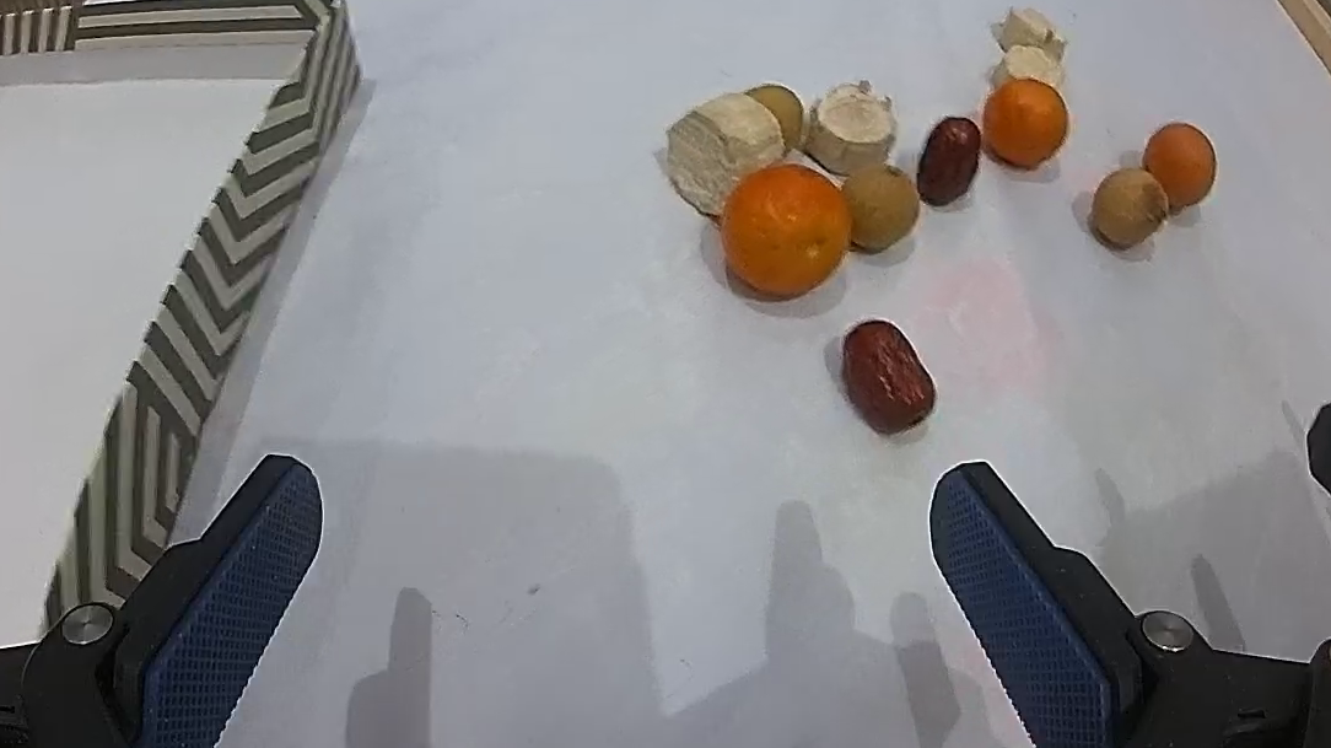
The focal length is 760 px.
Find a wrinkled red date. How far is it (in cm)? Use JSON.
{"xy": [889, 383], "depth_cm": 17.0}
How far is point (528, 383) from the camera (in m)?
0.182
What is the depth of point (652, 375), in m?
0.186
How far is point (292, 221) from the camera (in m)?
0.210
